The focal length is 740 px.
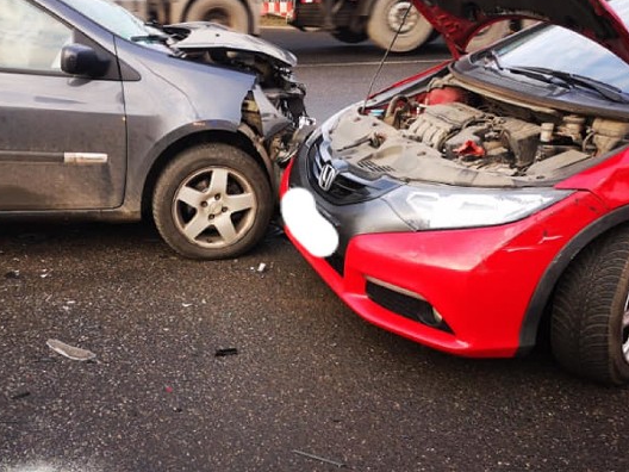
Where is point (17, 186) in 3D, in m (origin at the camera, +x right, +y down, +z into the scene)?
(-1.48, -0.25, 3.61)

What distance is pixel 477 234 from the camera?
268 cm

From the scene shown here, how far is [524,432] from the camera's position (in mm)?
2673

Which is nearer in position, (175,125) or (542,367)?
(542,367)

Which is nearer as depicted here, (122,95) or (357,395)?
(357,395)

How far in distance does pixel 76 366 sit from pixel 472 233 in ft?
5.29

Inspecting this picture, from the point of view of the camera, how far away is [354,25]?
39.4ft

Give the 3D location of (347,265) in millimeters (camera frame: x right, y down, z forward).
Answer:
(127, 116, 2974)

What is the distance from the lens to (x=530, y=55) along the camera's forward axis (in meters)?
3.82

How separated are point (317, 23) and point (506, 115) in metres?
9.02

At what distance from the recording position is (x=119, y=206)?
3.76m

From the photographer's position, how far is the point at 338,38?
12.9 m

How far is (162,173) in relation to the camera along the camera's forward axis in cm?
378

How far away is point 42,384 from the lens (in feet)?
9.12

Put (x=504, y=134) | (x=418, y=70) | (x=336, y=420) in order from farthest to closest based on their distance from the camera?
(x=418, y=70)
(x=504, y=134)
(x=336, y=420)

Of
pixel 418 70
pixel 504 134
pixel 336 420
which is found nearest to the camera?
pixel 336 420

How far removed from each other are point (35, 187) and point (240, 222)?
1.07m

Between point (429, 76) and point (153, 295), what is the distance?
1.90 metres

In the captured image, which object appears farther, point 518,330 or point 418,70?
point 418,70

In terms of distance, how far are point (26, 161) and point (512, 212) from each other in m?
2.31

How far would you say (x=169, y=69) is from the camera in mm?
3724

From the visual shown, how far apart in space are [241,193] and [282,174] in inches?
10.7

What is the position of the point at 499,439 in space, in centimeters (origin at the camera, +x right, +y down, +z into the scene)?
(64, 70, 263)
